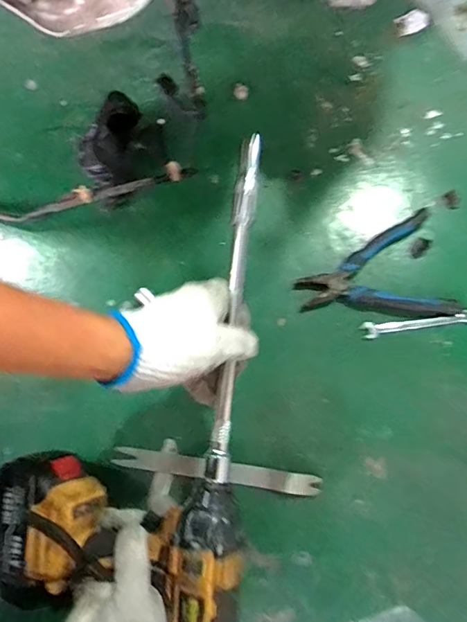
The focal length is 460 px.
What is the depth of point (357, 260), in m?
0.55
